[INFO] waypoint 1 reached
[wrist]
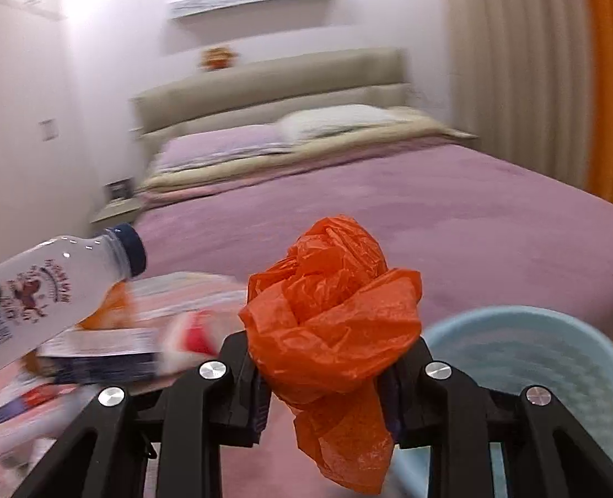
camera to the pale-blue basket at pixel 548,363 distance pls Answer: 33.0 cm.
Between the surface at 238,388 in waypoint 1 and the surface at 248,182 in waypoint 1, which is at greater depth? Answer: The surface at 248,182 in waypoint 1.
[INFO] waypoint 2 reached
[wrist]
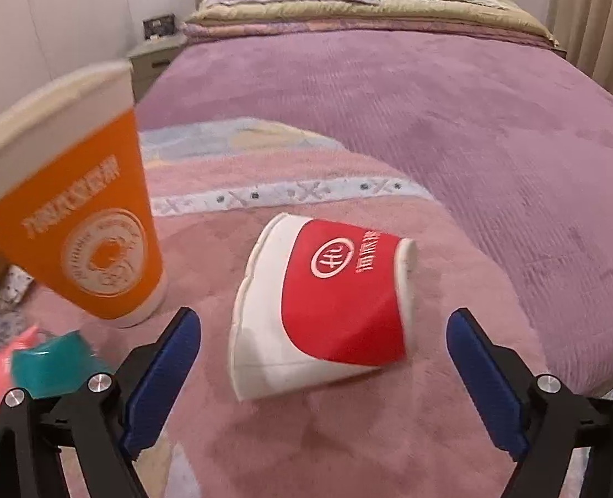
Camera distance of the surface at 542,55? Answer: 101.9 cm.
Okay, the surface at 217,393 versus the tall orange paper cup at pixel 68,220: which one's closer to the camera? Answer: The tall orange paper cup at pixel 68,220.
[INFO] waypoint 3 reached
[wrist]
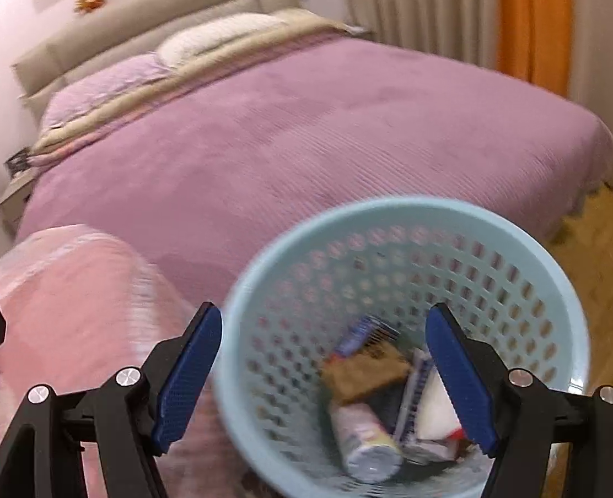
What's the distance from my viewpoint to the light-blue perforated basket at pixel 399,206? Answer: 29.6 cm.
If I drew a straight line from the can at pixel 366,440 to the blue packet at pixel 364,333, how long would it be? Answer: 13.7 cm.
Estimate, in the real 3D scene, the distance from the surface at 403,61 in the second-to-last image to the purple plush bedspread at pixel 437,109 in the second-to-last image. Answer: 32.2 cm.
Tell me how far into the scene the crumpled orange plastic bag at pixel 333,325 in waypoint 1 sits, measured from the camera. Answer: 7.5 cm.
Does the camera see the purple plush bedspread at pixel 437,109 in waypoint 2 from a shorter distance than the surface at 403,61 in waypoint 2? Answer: Yes.
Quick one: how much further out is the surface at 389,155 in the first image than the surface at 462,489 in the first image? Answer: 163.2 cm.
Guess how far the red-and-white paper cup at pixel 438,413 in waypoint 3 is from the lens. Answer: 26.4 cm.
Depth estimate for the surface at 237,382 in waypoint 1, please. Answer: 8.3 cm.
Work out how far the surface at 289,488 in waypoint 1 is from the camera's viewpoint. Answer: 22.6 cm.
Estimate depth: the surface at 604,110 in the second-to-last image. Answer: 70.6 cm.
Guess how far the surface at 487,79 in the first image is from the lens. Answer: 184.4 cm.
